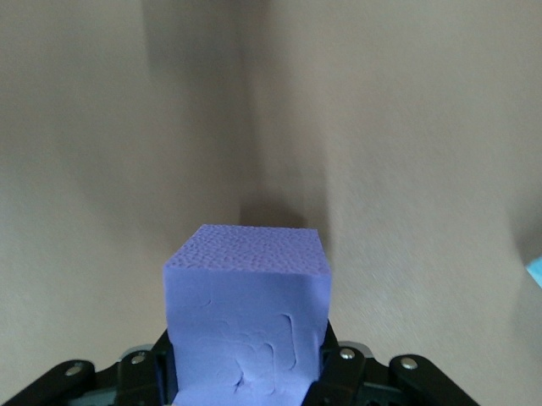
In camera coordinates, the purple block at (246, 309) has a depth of 11.2cm.
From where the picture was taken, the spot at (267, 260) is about 12.0cm away.
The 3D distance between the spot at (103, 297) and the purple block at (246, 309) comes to 12.9cm.
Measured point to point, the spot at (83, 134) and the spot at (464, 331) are 24.6cm apart.
